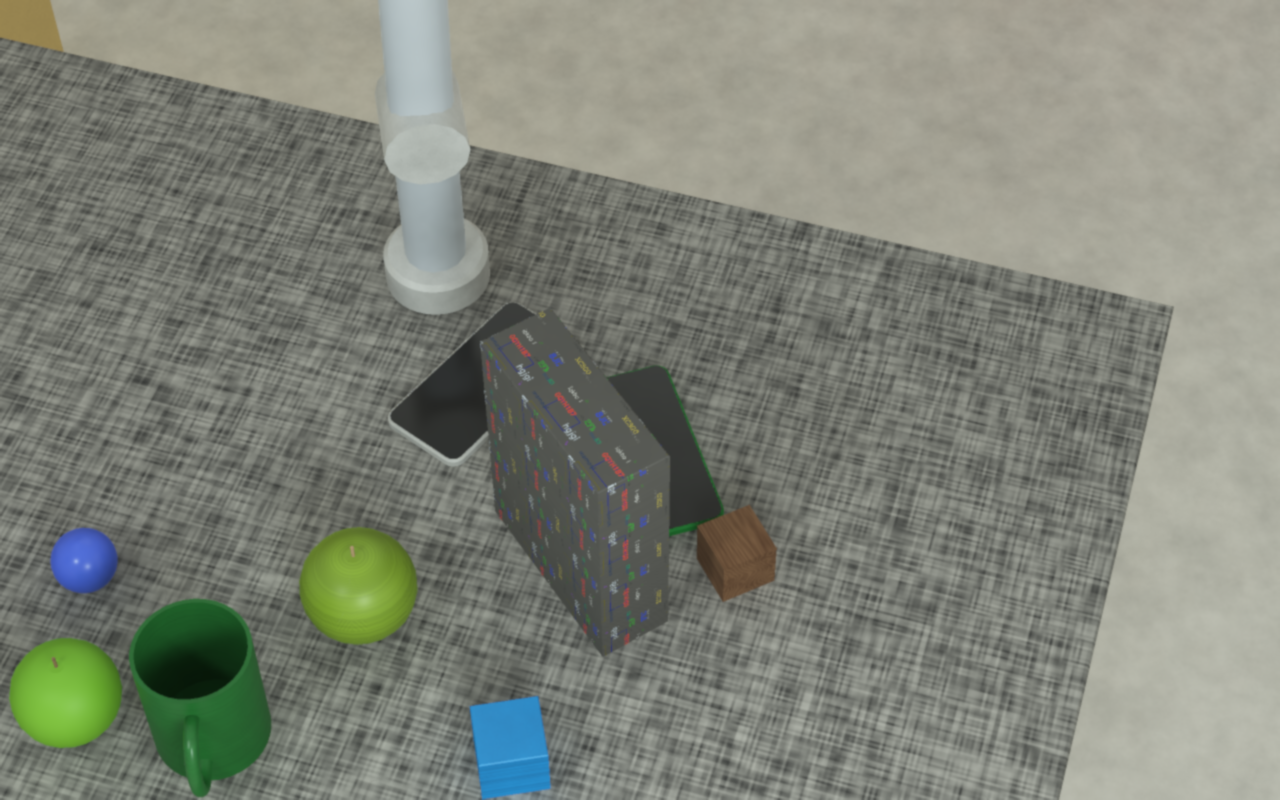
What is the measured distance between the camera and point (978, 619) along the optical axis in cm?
176.0

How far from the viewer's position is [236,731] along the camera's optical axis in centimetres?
164.7

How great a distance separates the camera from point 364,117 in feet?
10.516

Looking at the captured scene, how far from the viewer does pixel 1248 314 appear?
2.997 meters

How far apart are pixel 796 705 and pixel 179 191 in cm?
69.2

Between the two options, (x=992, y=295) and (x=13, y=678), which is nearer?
(x=13, y=678)

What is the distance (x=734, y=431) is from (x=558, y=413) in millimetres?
275

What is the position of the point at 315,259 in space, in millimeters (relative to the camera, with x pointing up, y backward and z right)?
(113, -1970, -262)

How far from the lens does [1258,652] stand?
270.3 cm

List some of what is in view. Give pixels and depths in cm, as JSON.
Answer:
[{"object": "ball", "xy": [84, 560], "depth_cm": 174.2}, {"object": "block", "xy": [510, 747], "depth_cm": 164.3}]

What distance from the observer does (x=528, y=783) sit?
1.665 meters

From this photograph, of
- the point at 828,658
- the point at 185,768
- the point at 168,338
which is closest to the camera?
the point at 185,768

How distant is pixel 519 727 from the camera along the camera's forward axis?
5.422 feet

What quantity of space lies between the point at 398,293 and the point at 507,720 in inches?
16.46

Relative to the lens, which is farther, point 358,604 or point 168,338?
point 168,338

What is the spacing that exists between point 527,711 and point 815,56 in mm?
1773

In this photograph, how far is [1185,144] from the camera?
3.171 meters

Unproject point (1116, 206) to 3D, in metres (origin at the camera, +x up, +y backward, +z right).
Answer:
(0.246, -3.106, 0.606)
